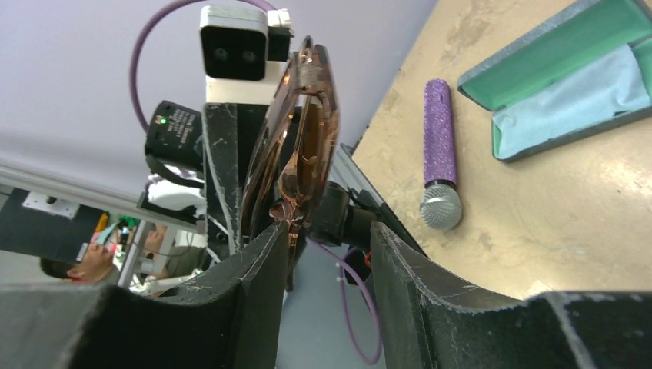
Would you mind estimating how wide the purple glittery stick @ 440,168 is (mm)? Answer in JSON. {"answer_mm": 39}
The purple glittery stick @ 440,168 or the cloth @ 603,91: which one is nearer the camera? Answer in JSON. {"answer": "cloth"}
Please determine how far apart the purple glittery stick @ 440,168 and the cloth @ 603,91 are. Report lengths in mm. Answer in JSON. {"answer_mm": 180}
